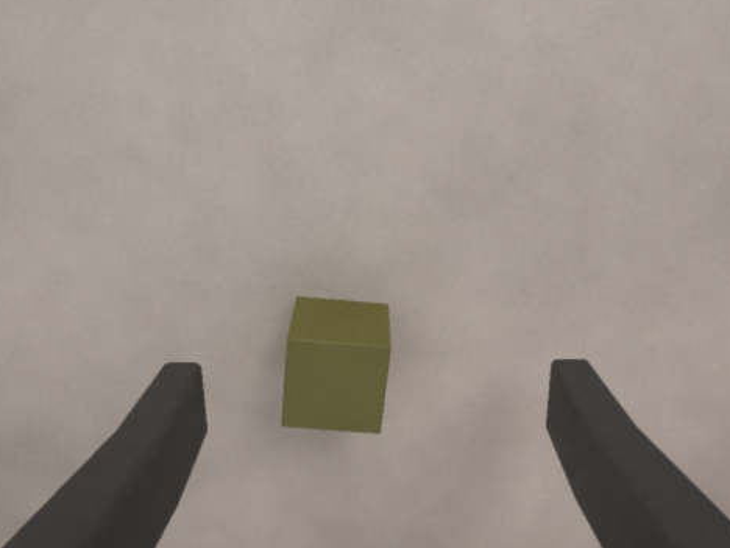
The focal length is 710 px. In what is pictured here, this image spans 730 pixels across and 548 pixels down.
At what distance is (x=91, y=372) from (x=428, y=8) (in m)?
0.12

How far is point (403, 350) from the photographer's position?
181mm

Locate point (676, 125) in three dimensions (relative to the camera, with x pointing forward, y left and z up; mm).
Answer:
(159, -71, 34)

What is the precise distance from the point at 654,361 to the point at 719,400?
0.074 ft

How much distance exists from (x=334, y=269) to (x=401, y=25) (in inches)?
2.29

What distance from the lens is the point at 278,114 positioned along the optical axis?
0.16 meters

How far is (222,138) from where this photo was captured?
0.16 m

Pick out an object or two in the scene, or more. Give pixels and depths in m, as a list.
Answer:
- cube (336, 366): 0.157 m

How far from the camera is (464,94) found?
0.16m

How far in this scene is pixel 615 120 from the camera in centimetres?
15.8

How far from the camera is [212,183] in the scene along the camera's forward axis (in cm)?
16.4

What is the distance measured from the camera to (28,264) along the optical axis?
0.17m

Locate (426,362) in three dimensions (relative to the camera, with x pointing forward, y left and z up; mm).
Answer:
(182, -16, -23)

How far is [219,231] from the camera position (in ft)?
0.55
